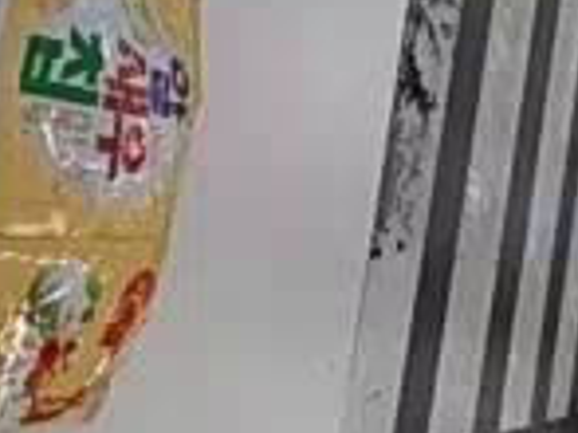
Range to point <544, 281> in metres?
about 4.36 m

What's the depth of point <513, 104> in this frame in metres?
about 3.53 m

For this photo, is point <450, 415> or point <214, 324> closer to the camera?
point <214, 324>

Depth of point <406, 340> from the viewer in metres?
about 2.80 m

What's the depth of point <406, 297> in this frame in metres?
about 2.76 m

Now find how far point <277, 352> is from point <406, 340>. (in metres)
about 2.34 m

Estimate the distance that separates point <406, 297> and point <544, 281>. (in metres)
about 1.83 m

